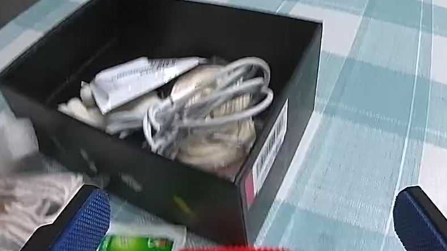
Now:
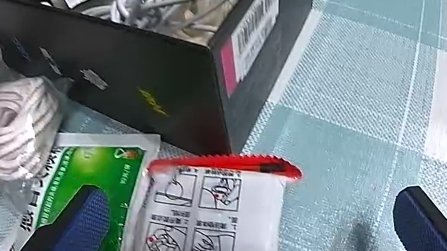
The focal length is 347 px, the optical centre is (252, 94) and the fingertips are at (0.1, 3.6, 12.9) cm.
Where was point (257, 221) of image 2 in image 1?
out of view
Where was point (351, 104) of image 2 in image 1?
[346, 199]
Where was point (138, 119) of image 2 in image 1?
[167, 213]
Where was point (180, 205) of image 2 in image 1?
out of view
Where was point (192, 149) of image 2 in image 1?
[213, 239]
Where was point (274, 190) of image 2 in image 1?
out of view
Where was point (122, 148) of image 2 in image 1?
[154, 238]
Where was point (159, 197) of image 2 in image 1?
out of view
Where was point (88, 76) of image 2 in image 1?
[126, 179]
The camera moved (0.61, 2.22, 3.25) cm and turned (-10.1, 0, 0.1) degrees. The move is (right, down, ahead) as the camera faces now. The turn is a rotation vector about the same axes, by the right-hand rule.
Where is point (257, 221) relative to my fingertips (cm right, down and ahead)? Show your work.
In image 1: out of view, so can't triangulate
Depth ≈ 11.2 cm
Right of the camera ≈ 0.2 cm
Down from the camera ≈ 4.3 cm
Offset = (right, down, depth) - fingertips = (0.2, 4.3, 11.2) - (0.1, 3.6, 12.9) = (0.1, 0.7, -1.7) cm
If I closed now, would that point be between the fingertips? yes
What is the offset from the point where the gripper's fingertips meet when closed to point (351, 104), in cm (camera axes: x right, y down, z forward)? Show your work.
In image 1: (346, 199)
Lens distortion: too large to triangulate
Depth ≈ 16.8 cm
Right of the camera = (x - centre x) · depth / focal length = (351 - 252) · 16.8 / 347 = 4.8 cm
Down from the camera = (y - centre y) · depth / focal length = (104 - 94) · 16.8 / 347 = 0.5 cm
Offset = (right, down, depth) - fingertips = (4.8, 0.5, 16.8) - (0.1, 3.6, 12.9) = (4.7, -3.1, 3.9) cm
If I closed now, would that point be between the fingertips? no
